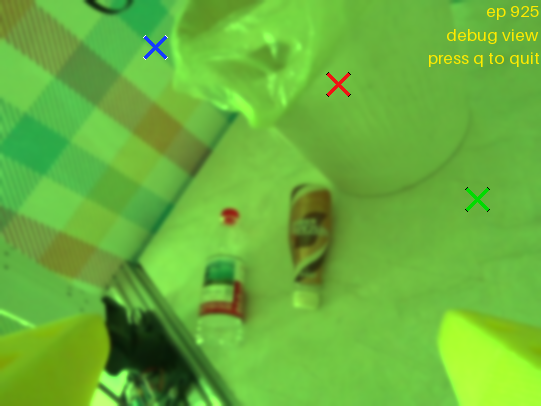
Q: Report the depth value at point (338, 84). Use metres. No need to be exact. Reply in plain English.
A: Roughly 0.30 m from the viewpoint.
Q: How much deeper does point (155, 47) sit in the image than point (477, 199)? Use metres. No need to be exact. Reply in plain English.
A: My estimate is 0.34 m.
